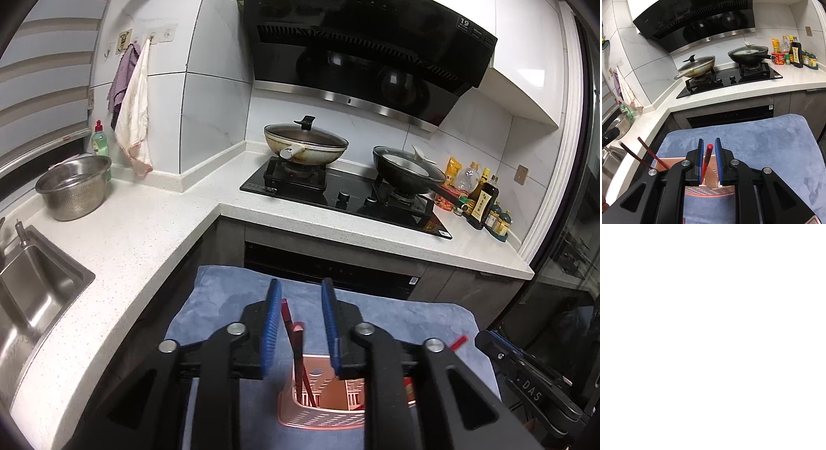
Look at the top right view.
[request] From the camera's point of view, is pixel x=719, y=166 or the dark red chopsticks located at x=650, y=151 farther away?
[reply] The dark red chopsticks located at x=650, y=151
[request] For this image, determine the depth of pixel x=644, y=96. [centimeters]
[reply] Around 67.0 centimetres
[request] Along the viewing direction, how far away is pixel x=674, y=137 in centimeters?
[reply] Around 50.5 centimetres
[request] Distance between pixel x=728, y=193 and the dark red chopsticks located at x=650, y=151 please
[centimeters]
[reply] Around 23.8 centimetres
[request] Depth to pixel x=740, y=116, please. [centimeters]
[reply] Around 67.4 centimetres
